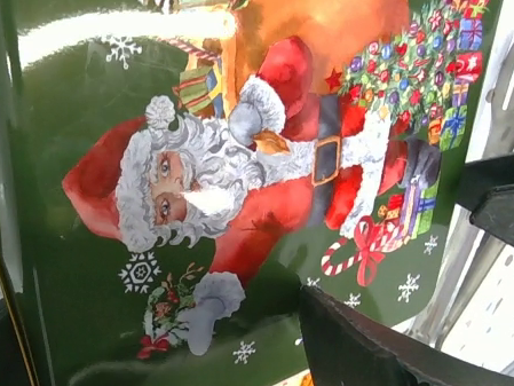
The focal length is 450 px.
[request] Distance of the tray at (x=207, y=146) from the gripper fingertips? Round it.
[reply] The gap between the jaw tips and the tray at (x=207, y=146) is about 2 inches.
